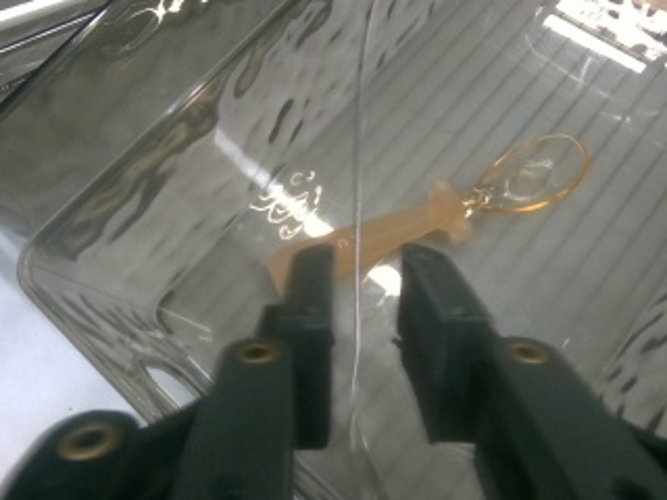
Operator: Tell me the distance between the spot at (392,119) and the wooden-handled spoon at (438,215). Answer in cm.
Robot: 5 cm.
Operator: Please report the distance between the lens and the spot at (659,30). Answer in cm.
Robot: 21 cm.
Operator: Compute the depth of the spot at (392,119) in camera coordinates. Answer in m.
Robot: 0.20 m.
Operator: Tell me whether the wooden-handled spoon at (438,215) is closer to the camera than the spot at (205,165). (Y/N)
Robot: N.
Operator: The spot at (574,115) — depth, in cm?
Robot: 20 cm.
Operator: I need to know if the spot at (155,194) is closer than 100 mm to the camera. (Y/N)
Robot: N.
